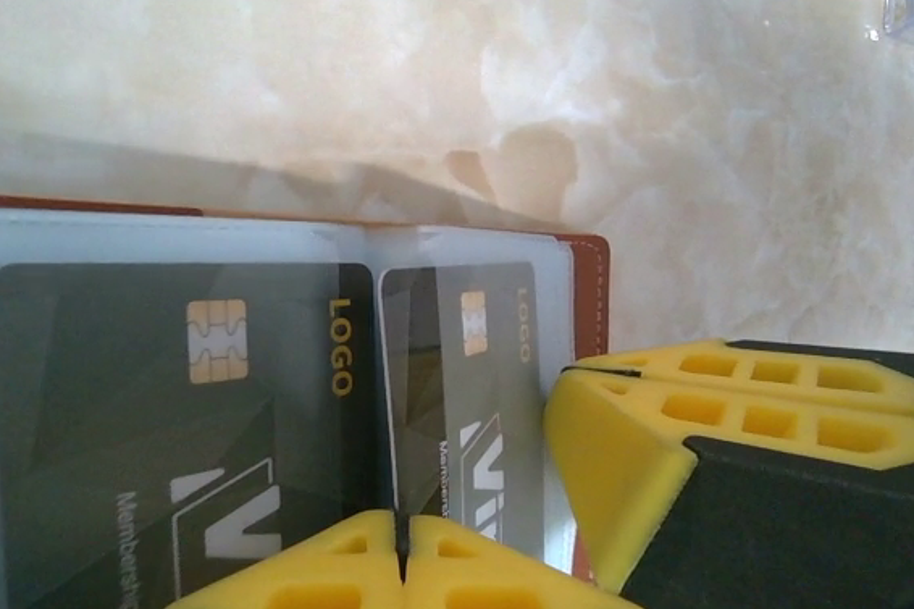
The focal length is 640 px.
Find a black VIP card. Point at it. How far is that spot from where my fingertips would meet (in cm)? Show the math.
Where the fingertips would meet: at (404, 549), depth ~ 9.4 cm
Black VIP card: at (189, 420), depth ~ 8.0 cm
Ahead = object depth - fingertip depth = 8.0 - 9.4 = -1.4 cm
Right of the fingertips ~ -2.7 cm
Down from the fingertips ~ -2.1 cm
Total distance = sqrt(ahead**2 + right**2 + down**2) = sqrt((-1.4)**2 + (-2.7)**2 + (-2.1)**2) = 3.7 cm
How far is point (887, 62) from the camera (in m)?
0.250
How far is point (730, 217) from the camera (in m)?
0.193
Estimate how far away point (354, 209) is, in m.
0.117
